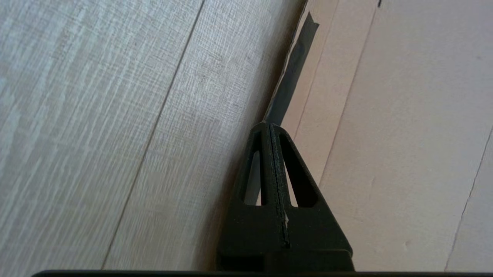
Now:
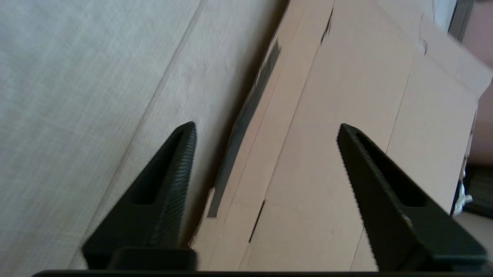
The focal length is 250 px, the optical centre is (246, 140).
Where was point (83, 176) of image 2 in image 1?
[99, 192]
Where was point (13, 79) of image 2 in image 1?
[20, 105]
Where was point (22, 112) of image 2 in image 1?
[33, 136]
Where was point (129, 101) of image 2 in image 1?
[138, 111]
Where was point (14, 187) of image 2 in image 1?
[36, 207]
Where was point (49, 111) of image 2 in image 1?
[57, 132]
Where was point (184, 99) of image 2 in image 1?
[201, 102]
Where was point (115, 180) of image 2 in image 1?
[134, 195]
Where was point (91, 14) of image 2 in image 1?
[84, 25]
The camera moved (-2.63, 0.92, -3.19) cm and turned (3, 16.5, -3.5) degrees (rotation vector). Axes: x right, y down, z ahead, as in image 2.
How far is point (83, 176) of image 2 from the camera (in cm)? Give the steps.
Match in image 1: (99, 192)
Lens distortion: small
With the camera's turn undone = (99, 192) rotated by (-3, -16.5, 3.5) degrees = (-30, 208)
Disparity in x = -30 - 83 = -113 px
Pixels from centre = -30 - 246 = -276 px
Depth = (focal length * move right - pixels from centre * move ahead) / disparity = (250 * (-2.63) - (-276) * (-3.19)) / (-113) = (-657.5 - 880.44) / (-113) = -1537.94 / (-113) = 13.6 cm
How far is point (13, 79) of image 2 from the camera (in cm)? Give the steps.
Match in image 1: (20, 105)
Lens distortion: small
With the camera's turn undone = (20, 105) rotated by (-3, -16.5, 3.5) degrees = (-156, 84)
Disparity in x = -156 - 13 = -169 px
Pixels from centre = -156 - 246 = -402 px
Depth = (focal length * move right - pixels from centre * move ahead) / disparity = (250 * (-2.63) - (-402) * (-3.19)) / (-169) = (-657.5 - 1282.38) / (-169) = -1939.88 / (-169) = 11.5 cm
